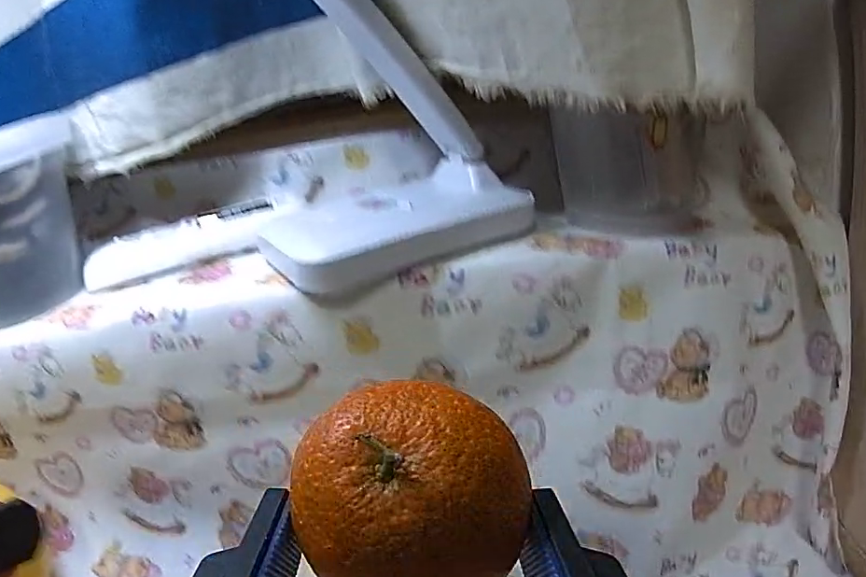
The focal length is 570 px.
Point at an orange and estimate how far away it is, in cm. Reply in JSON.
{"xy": [408, 497], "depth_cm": 9.6}
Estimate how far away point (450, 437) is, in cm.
10.3
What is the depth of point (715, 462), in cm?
26.9
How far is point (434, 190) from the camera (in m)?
0.285
